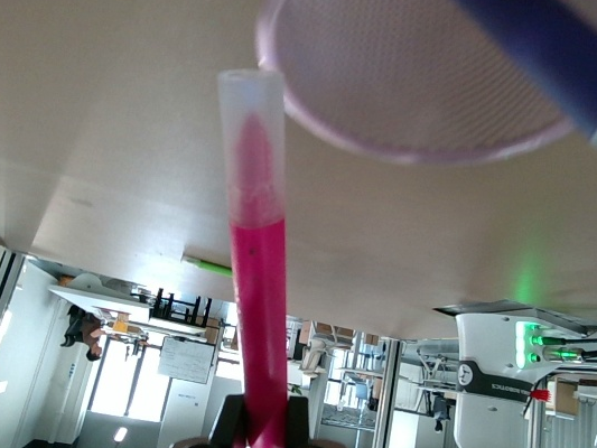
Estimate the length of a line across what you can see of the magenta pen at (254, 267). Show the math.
Physical span ≈ 1.5 cm
Edge pixels: (232, 268), (286, 266)
Apparent span = sqrt((286 - 232)^2 + (268 - 266)^2) = 54 px
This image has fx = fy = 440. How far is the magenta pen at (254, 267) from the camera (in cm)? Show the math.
Distance from the camera = focal length * physical span / apparent span = 440 * 1.5 / 54 = 12.2 cm
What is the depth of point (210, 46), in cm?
25.8
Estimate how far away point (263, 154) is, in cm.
10.0
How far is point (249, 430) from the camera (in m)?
0.146
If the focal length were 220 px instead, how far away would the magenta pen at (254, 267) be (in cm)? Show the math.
Distance from the camera = focal length * physical span / apparent span = 220 * 1.5 / 54 = 6.1 cm
